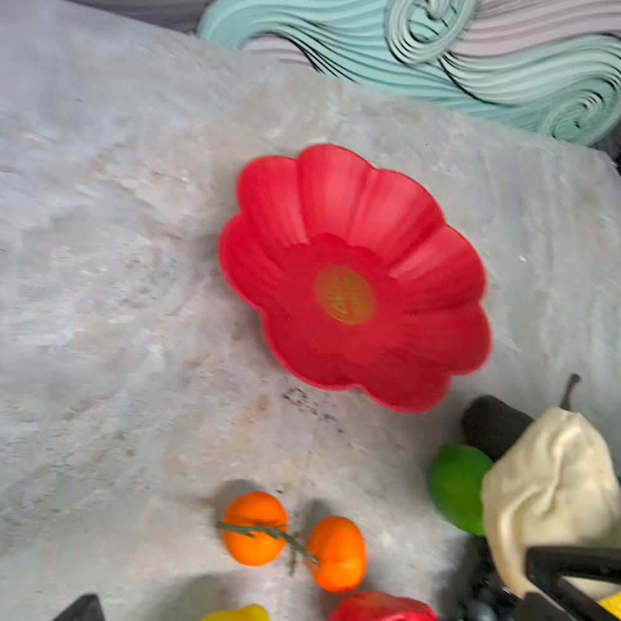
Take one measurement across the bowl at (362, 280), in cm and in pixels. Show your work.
Actual size ≈ 24.4 cm
Edge pixels: (259, 158), (445, 391)
Size in pixels = √((445 - 259)² + (391 - 158)²) = 298 px
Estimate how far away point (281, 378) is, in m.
0.347
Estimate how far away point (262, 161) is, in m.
0.367
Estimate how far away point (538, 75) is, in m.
0.629
